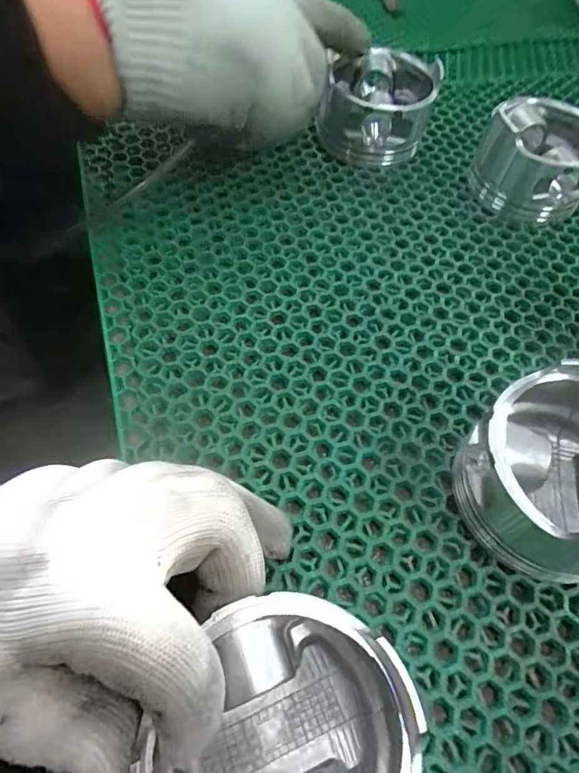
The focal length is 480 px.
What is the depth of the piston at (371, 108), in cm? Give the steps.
Edge pixels: (393, 49), (359, 167)
Actual span: about 9.0 cm
Span in the image = sqrt((393 - 359)^2 + (167 - 49)^2) = 123 px
Distance = focal length * actual span / span in the image = 480 * 9.0 / 123 = 35.1 cm
